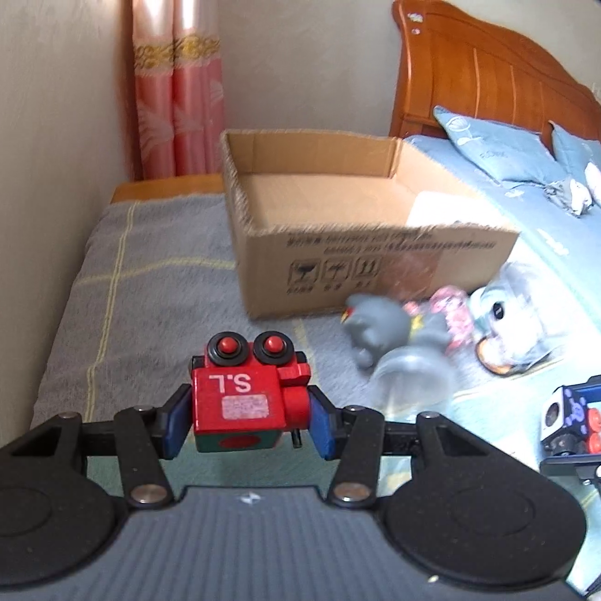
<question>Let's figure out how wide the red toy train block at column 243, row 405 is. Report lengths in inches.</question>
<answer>1.8 in.</answer>
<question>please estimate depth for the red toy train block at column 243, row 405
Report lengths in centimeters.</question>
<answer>12.7 cm.</answer>
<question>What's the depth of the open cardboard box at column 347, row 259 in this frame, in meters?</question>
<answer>0.227 m.</answer>
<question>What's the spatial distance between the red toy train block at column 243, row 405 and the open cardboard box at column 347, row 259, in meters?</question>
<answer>0.140 m.</answer>
